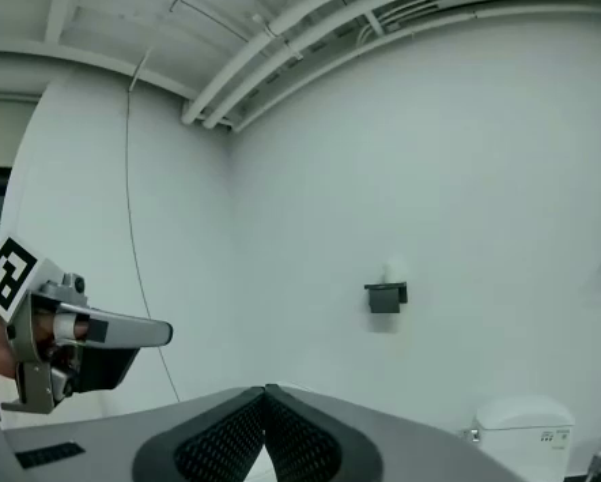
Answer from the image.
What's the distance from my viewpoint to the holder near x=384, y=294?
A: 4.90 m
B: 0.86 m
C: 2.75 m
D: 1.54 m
B
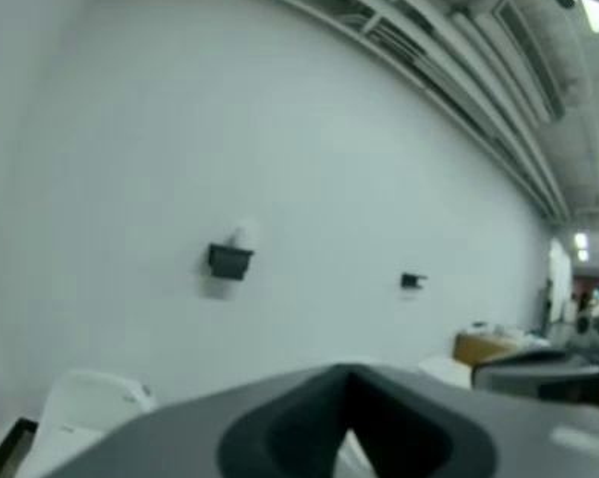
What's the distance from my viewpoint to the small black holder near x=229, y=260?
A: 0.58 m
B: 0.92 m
B
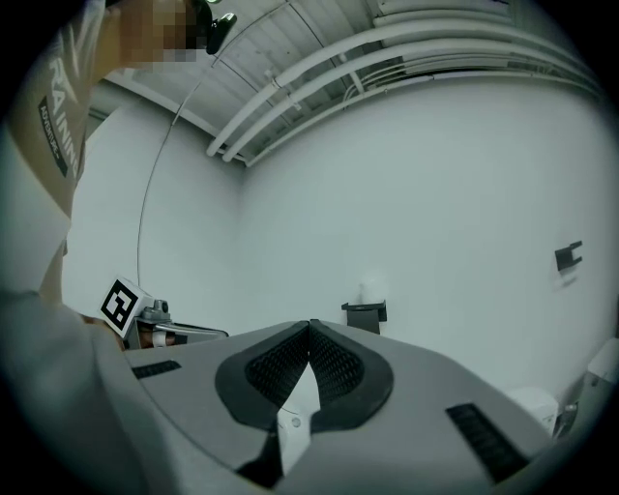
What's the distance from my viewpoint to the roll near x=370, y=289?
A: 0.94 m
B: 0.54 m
B
